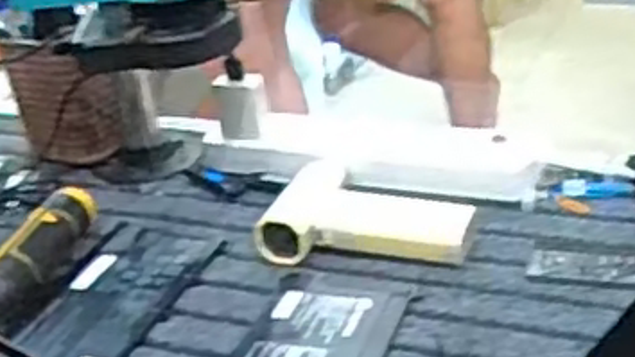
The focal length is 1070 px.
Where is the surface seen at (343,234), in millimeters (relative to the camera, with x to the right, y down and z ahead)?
(18, 38, 730)

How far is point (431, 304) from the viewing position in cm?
67.2

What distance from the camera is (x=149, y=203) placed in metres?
0.833

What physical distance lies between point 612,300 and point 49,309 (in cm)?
36.0

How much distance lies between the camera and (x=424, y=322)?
656 millimetres

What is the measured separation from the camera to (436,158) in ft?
2.645

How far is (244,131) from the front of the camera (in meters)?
0.841

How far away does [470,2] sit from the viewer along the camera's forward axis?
7.320ft

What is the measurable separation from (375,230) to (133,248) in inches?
6.97

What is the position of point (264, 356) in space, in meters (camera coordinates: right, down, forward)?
(-0.031, 0.106, 0.638)

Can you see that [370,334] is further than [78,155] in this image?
No

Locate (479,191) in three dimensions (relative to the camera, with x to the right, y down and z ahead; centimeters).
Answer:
(12.0, 0.9, 78.0)

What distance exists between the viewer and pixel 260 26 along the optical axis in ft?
6.140

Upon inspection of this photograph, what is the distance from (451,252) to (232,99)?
0.238m

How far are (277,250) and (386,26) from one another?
1534 mm

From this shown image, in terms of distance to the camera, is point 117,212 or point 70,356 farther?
point 117,212

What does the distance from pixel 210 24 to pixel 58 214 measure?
0.571 feet

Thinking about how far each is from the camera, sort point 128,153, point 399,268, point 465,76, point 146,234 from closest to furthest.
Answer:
point 399,268, point 146,234, point 128,153, point 465,76

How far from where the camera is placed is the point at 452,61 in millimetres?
2314

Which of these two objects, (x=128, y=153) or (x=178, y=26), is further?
(x=128, y=153)

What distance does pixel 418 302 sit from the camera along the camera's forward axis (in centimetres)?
67.5

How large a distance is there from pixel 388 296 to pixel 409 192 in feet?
0.408

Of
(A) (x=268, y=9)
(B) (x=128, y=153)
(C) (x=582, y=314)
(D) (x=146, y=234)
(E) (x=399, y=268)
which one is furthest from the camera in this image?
(A) (x=268, y=9)
